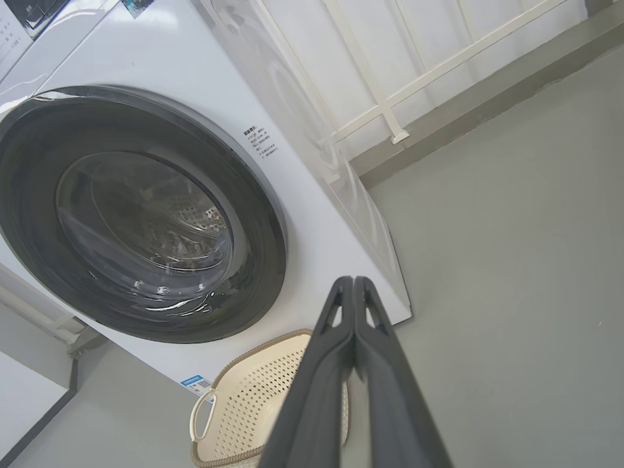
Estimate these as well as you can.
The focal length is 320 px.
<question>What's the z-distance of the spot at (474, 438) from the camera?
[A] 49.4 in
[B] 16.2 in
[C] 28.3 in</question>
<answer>[B] 16.2 in</answer>
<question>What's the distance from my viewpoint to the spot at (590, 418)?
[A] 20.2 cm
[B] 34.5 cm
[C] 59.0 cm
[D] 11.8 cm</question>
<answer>[B] 34.5 cm</answer>
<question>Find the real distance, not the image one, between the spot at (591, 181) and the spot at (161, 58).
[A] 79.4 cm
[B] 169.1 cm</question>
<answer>[A] 79.4 cm</answer>
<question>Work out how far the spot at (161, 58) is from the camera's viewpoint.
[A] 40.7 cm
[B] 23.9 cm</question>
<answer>[A] 40.7 cm</answer>
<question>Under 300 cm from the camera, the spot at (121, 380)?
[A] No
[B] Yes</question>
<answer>[B] Yes</answer>
